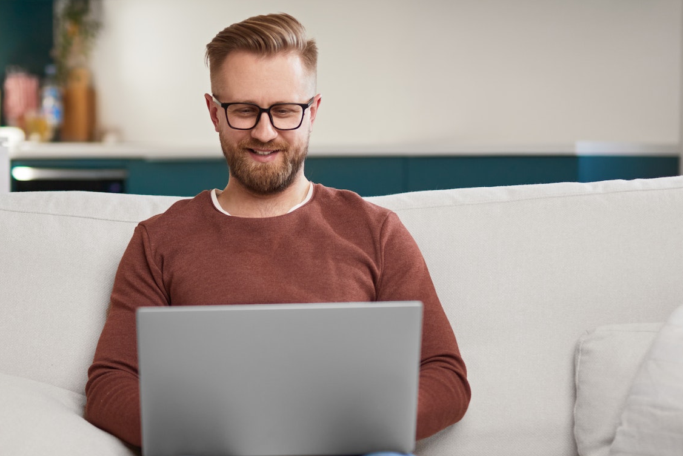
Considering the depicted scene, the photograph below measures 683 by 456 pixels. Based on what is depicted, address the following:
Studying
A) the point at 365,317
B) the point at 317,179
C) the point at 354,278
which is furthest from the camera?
the point at 317,179

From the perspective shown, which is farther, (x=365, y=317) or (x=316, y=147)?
(x=316, y=147)

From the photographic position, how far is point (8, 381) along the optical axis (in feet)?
5.60

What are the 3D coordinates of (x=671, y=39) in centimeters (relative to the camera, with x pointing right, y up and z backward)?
(128, 73, -449)

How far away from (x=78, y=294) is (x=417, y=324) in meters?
0.79

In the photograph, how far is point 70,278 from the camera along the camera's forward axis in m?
1.91

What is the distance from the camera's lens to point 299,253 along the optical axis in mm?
1779

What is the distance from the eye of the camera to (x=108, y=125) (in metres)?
5.85

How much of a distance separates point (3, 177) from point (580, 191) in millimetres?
2428

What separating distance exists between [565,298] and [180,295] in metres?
0.68

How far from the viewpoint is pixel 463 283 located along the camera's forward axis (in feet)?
6.41

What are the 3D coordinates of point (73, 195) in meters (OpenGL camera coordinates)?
(-0.50, 0.06, -2.05)

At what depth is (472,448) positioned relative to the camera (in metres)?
1.87

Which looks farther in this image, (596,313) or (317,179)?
(317,179)

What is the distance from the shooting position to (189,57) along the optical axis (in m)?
5.58

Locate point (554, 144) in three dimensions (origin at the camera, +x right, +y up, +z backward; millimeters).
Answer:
(732, 285, -3922)

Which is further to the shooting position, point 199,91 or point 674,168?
point 199,91

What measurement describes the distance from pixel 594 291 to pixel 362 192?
8.12ft

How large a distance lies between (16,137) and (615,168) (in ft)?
10.2

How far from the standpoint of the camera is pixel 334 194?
1907 millimetres

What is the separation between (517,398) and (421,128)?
127 inches

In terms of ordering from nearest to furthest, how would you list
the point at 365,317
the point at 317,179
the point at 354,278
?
the point at 365,317 → the point at 354,278 → the point at 317,179

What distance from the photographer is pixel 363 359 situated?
134 cm
